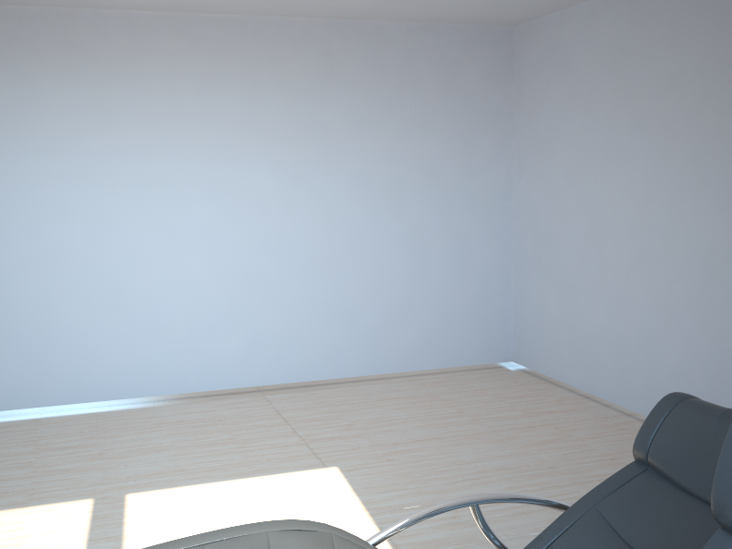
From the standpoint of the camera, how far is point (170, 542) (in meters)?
2.25

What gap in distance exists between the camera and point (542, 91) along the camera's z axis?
668cm

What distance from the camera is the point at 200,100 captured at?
622 centimetres

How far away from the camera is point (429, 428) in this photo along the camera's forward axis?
557cm

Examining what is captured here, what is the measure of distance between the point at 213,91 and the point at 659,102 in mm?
3186

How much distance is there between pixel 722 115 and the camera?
192 inches

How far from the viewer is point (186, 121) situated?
6201 millimetres

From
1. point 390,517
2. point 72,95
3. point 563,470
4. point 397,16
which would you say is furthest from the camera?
point 397,16

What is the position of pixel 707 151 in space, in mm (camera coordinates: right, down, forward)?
(2049, -739, 5008)

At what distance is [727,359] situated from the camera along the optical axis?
492cm

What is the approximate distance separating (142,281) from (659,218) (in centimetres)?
373

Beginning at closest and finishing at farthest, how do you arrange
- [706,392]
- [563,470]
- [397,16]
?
1. [563,470]
2. [706,392]
3. [397,16]

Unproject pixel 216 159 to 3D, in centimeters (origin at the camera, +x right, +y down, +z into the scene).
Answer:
(-115, -88, 630)

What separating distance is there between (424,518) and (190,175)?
4.25 m

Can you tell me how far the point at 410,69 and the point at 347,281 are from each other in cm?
180

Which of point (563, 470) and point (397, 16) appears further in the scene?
point (397, 16)

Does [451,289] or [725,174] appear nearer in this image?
[725,174]

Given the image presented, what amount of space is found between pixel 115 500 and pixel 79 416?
1.77 metres

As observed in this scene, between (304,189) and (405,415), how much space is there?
1.98 meters

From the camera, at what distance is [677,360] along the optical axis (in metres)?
5.33

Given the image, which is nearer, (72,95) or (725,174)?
(725,174)

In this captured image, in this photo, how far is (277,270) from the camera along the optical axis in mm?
6560

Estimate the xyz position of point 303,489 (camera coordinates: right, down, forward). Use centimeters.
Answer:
(-35, 119, 450)
